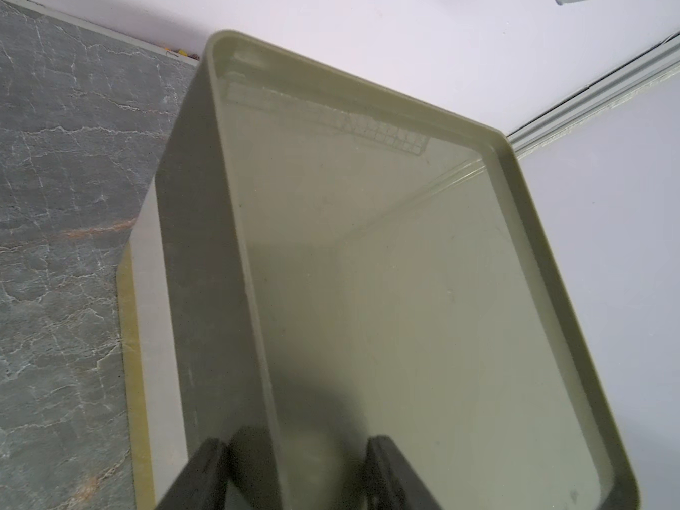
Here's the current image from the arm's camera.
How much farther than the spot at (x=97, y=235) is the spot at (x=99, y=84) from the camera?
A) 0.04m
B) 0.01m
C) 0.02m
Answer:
A
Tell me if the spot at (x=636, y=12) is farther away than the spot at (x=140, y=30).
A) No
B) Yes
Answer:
B
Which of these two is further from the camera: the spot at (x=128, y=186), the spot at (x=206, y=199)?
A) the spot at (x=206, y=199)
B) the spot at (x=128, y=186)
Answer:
B
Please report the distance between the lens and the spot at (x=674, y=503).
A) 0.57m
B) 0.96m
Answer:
A
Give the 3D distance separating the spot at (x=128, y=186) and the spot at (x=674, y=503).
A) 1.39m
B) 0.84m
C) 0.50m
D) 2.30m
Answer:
B
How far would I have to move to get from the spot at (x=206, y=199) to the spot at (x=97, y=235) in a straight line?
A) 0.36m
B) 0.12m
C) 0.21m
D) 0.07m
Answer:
C
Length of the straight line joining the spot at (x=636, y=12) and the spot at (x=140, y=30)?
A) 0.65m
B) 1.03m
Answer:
A
